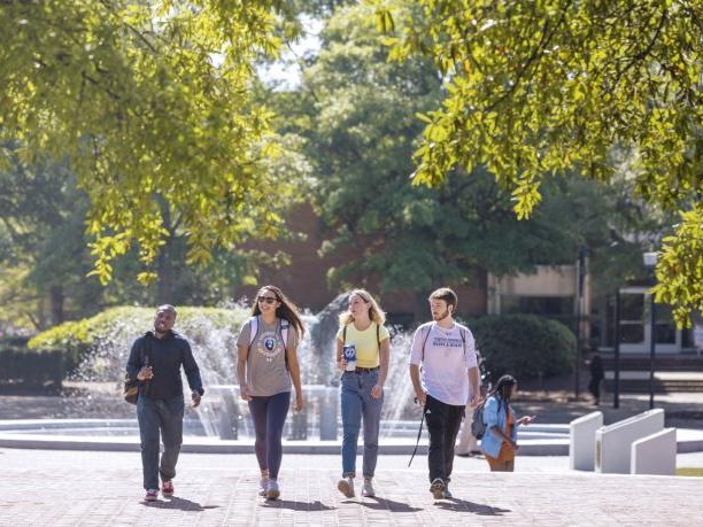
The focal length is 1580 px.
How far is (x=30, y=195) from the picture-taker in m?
49.3

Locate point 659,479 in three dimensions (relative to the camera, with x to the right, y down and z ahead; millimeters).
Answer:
(2793, 1956, 14339)

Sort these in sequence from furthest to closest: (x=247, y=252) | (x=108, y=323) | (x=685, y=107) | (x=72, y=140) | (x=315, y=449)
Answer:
1. (x=247, y=252)
2. (x=108, y=323)
3. (x=315, y=449)
4. (x=685, y=107)
5. (x=72, y=140)

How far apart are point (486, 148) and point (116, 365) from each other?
2609cm

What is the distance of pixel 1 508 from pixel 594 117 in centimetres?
528

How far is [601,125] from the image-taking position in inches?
476

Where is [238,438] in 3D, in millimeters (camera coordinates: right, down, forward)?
(-1766, 2725, 24743)

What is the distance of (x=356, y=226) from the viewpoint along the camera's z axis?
43719 millimetres

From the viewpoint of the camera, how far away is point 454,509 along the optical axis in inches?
458

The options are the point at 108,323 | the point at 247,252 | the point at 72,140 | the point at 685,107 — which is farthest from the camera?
the point at 247,252

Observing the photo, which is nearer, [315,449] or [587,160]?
[587,160]

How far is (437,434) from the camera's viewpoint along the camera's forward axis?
40.5ft

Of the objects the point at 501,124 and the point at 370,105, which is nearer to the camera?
the point at 501,124

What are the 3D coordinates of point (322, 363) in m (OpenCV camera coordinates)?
(-0.63, 2.15, 34.07)

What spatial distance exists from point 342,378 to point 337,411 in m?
11.1

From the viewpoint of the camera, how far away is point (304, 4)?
55.5 metres

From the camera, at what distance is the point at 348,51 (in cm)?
4197

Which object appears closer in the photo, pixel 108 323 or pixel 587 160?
pixel 587 160

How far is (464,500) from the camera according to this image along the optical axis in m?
12.2

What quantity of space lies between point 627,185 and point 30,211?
776 inches

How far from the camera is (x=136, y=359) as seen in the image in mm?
12383

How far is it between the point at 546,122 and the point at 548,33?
973 mm

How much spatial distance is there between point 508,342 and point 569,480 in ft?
99.2
